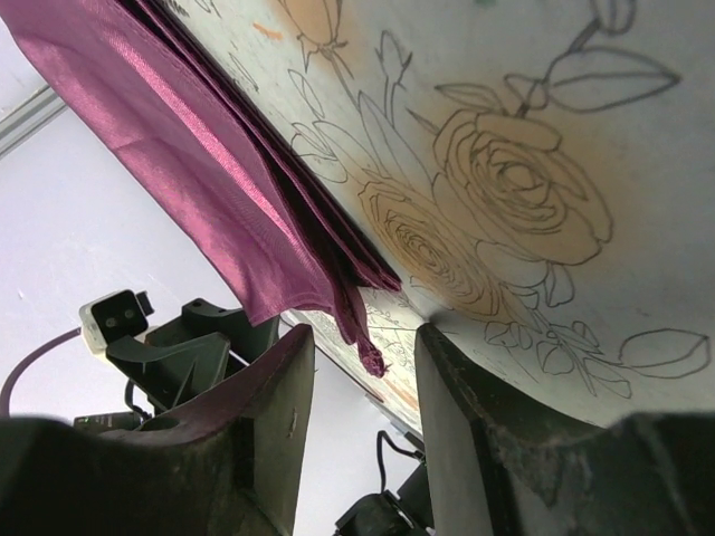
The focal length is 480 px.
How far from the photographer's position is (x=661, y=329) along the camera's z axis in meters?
0.060

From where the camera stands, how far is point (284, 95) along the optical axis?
0.317ft

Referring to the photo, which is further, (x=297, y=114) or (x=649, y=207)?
(x=297, y=114)

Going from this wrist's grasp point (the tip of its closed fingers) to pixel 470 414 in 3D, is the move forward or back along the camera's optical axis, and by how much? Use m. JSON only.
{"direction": "back", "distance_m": 0.073}

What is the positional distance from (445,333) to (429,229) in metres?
0.055

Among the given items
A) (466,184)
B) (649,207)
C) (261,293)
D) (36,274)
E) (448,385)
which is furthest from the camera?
(36,274)

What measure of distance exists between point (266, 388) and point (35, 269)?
842mm

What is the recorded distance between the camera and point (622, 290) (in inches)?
2.38

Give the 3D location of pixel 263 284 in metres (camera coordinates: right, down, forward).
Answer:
(-0.060, 0.010, 0.308)

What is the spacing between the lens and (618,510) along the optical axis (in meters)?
0.035

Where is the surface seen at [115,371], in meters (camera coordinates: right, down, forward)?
(-0.395, 0.169, 0.790)

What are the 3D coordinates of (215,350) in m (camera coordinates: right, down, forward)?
(-0.099, 0.057, 0.336)

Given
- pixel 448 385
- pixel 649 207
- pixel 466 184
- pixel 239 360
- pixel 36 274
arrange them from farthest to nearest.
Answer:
pixel 36 274 > pixel 239 360 > pixel 448 385 > pixel 466 184 > pixel 649 207

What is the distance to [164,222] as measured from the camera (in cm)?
82.2

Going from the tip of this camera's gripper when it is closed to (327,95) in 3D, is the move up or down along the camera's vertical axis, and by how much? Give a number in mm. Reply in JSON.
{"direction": "up", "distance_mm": 49}

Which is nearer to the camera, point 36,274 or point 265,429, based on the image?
point 265,429

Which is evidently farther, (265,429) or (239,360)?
(239,360)

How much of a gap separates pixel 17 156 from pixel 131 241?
21.6 centimetres

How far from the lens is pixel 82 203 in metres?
0.795

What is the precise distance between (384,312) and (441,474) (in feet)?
0.295

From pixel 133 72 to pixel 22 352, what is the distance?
769mm

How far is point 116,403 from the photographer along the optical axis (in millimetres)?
788

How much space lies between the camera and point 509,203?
6.5 cm

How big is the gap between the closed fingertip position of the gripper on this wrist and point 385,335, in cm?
6.9

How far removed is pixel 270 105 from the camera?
107mm

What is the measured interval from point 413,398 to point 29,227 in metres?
0.733

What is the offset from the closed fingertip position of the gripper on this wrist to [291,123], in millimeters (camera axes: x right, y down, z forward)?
(-17, -51, -44)
